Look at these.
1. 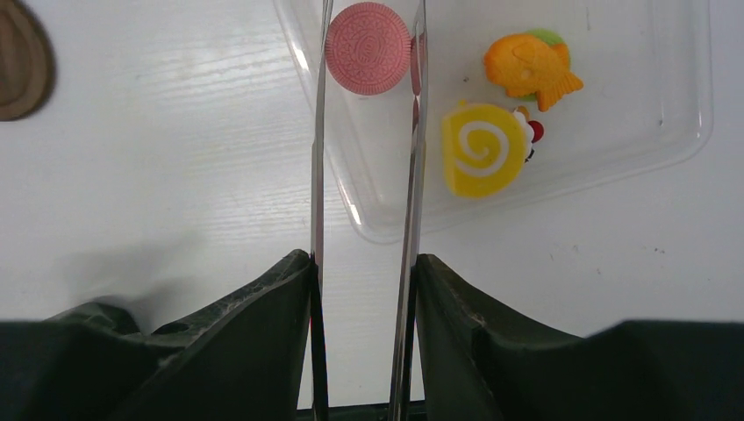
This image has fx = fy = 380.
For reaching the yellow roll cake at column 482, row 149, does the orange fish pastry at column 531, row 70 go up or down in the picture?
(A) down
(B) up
A
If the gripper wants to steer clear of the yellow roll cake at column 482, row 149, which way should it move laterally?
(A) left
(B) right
A
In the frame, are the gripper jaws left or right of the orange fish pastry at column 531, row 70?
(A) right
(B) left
B
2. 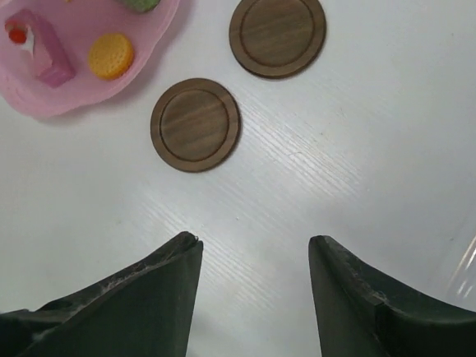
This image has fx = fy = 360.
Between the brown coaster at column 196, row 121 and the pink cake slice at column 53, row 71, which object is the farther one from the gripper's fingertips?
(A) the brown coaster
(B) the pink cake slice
B
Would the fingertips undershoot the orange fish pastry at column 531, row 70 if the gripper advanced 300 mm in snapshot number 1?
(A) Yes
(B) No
B
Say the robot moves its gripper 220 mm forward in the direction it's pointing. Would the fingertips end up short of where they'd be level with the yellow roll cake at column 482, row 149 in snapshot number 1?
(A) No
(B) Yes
A
